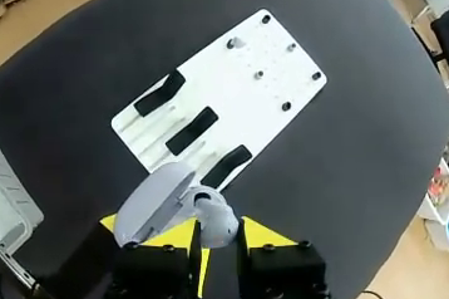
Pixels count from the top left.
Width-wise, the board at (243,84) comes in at 6.3 in.
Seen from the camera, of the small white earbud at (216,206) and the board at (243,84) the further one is the board.
